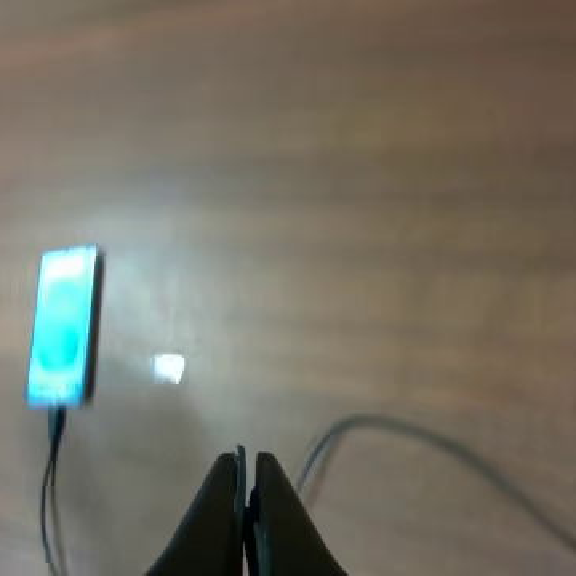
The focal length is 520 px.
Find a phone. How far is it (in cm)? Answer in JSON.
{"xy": [66, 325], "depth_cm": 48.8}
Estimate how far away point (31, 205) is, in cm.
55.4
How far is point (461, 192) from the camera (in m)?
0.387
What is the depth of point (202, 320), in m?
0.441
